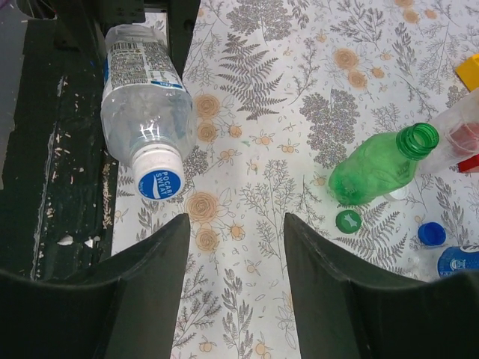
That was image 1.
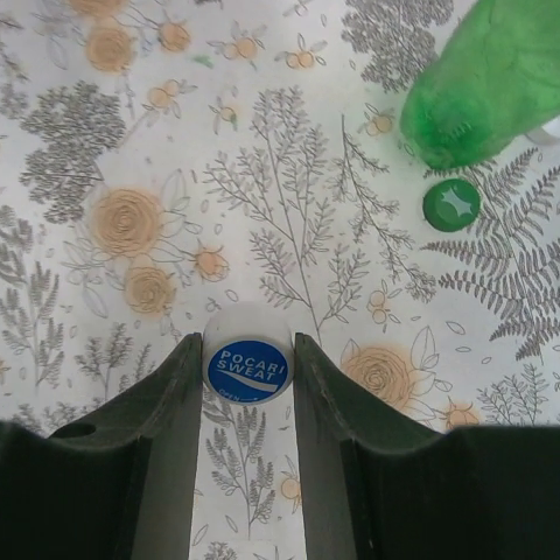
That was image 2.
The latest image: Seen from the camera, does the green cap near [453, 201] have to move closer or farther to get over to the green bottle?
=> closer
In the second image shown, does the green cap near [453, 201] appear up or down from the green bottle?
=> down
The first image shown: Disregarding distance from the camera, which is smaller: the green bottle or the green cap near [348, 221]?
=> the green cap
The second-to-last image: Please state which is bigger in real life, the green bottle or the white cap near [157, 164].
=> the green bottle
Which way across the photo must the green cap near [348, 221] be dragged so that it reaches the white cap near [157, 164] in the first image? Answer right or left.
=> left
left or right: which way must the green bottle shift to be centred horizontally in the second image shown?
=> left
